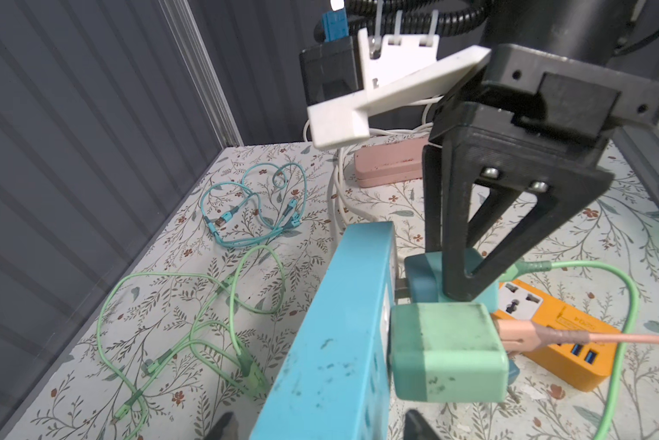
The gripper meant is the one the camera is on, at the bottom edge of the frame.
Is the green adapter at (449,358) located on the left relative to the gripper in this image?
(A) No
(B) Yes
(A) No

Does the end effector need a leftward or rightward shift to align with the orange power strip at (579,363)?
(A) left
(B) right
(B) right

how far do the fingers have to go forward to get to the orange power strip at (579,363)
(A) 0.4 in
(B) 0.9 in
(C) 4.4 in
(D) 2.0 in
(C) 4.4 in

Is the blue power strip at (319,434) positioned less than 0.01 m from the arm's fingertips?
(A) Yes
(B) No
(B) No

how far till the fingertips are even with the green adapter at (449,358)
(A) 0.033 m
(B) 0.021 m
(B) 0.021 m

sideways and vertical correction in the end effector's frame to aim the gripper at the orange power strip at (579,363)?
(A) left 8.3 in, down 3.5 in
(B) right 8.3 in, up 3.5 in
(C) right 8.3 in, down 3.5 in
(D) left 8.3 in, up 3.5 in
(C) right 8.3 in, down 3.5 in

